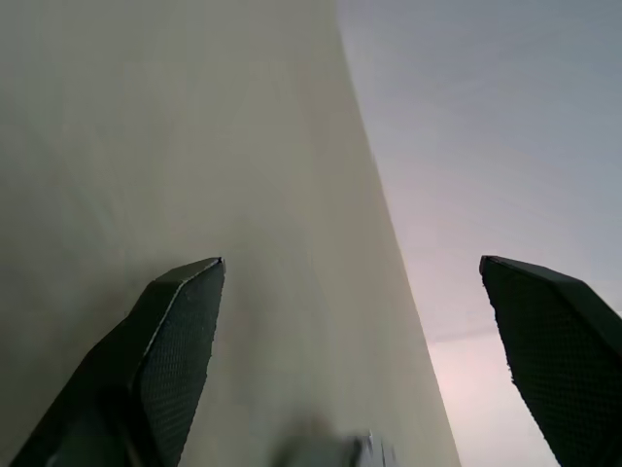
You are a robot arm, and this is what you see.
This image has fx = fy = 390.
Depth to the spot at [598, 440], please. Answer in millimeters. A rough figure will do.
Roughly 61 millimeters

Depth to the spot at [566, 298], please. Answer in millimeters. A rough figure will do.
Roughly 69 millimeters

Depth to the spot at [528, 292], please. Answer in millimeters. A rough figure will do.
Roughly 79 millimeters

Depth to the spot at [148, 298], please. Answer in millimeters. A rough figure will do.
Roughly 69 millimeters

